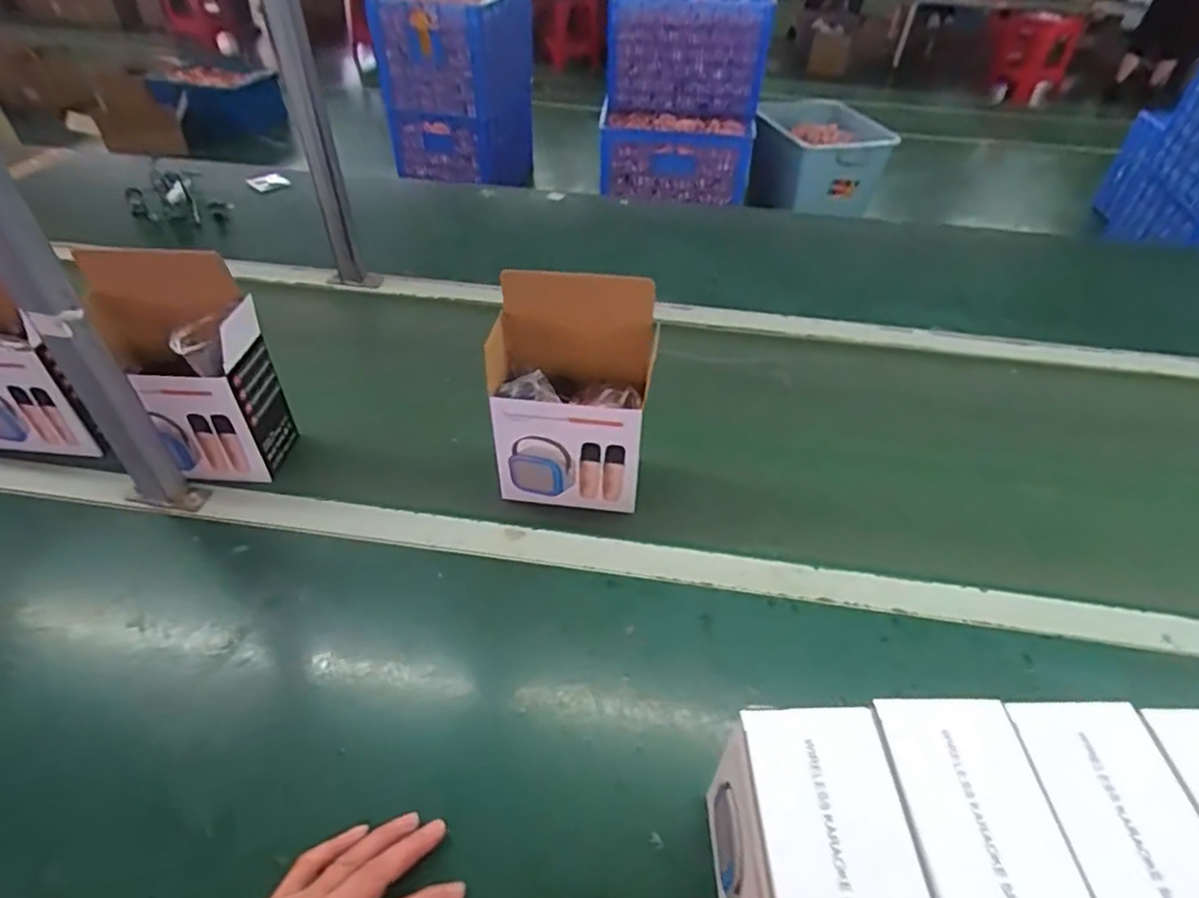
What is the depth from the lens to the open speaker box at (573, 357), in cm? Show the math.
Opposite edges: (567, 272), (567, 507)
Actual span parallel to the image plane ≈ 23.0 cm
Span in the image = 507 - 272 = 235 px
Focal length ≈ 650 px
Depth = focal length * actual span / span in the image = 650 * 23.0 / 235 = 63.6 cm
